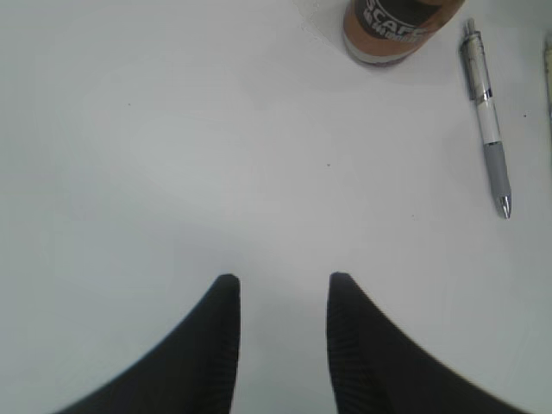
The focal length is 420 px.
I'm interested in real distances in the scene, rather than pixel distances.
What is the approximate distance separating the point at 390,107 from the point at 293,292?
0.499 feet

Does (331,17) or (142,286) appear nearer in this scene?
(142,286)

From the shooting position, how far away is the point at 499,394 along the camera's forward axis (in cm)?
30.4

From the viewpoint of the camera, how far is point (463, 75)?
322 millimetres

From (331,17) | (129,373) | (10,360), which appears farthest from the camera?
(331,17)

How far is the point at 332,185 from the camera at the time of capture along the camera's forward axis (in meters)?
0.304

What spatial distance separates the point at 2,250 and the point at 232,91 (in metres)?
0.185

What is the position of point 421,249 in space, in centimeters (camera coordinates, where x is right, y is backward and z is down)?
(10.4, -30.7, 4.1)

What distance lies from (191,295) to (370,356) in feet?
0.743

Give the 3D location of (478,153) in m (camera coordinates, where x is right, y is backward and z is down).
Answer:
(0.150, -0.318, -0.030)

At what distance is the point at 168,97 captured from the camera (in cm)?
29.7

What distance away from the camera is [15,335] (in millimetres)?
274

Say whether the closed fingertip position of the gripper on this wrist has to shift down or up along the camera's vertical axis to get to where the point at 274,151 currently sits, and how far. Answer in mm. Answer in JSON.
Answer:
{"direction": "up", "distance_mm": 61}

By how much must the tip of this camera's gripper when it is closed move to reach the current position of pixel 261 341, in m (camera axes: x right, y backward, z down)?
(-0.012, -0.170, 0.069)

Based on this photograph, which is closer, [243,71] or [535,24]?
[243,71]

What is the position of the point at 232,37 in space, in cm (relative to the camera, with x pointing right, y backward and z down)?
(-3.2, -30.6, -11.1)

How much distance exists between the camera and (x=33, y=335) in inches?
10.85

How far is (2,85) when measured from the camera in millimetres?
286

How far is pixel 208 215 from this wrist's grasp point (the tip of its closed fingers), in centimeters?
18.1

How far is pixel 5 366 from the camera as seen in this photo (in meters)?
0.272

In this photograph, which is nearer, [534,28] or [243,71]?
[243,71]

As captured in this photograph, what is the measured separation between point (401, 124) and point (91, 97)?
220 millimetres

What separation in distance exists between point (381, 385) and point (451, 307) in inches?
10.47

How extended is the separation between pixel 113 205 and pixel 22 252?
2.50 inches

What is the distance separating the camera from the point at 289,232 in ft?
0.979

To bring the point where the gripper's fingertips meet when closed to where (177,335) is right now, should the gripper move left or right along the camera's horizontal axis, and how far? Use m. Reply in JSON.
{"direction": "left", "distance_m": 0.022}

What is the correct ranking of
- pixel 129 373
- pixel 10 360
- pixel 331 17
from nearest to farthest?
pixel 129 373, pixel 10 360, pixel 331 17
